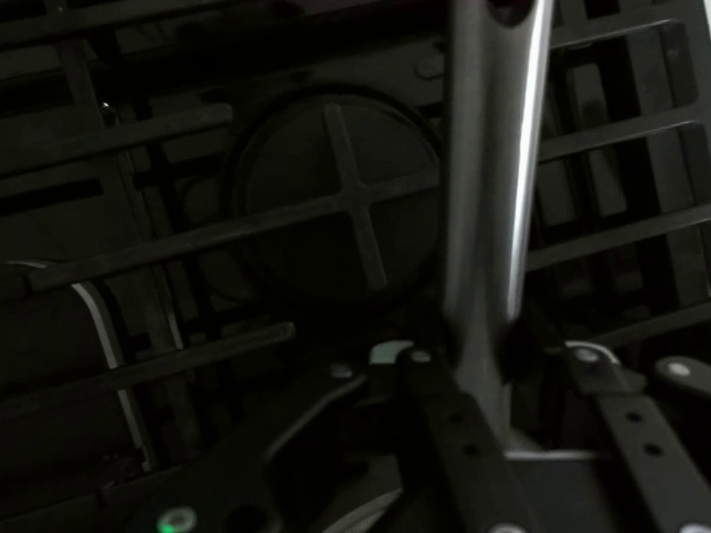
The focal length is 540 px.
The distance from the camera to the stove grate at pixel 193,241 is 24.4 cm.
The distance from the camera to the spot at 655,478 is 7.9 cm.
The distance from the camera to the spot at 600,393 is 10.6 cm.
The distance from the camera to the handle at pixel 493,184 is 14.2 cm.
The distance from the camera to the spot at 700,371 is 11.6 cm.
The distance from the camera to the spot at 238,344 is 24.9 cm.
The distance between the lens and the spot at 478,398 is 16.1 cm.
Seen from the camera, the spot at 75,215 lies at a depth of 29.5 cm.
